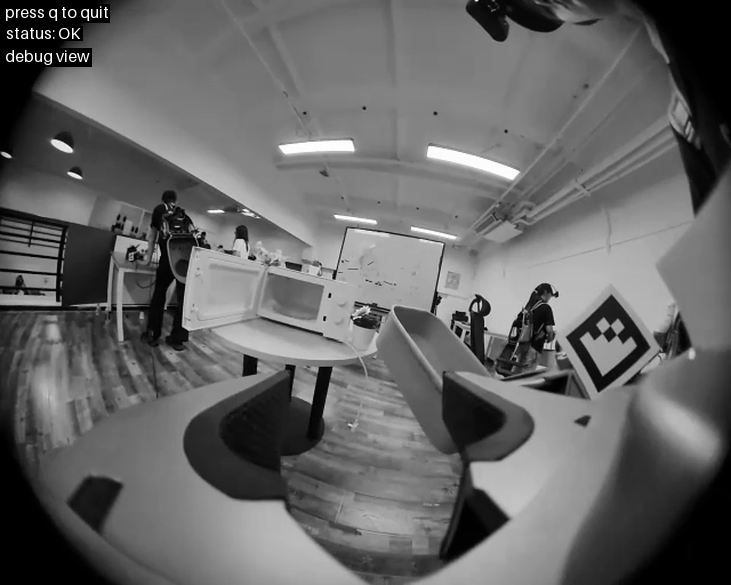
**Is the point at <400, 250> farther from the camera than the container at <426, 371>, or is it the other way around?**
point at <400, 250>

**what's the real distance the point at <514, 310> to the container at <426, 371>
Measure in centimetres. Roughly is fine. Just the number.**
429

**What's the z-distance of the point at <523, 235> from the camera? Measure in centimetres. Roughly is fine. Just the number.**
306

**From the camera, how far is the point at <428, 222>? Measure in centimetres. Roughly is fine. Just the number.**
461

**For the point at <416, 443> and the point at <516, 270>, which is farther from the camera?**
point at <516, 270>

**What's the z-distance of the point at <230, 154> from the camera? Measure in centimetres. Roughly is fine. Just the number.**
209

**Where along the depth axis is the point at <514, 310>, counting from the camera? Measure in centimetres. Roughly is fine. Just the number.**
305

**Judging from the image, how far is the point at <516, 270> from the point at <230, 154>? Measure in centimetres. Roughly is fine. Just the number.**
627

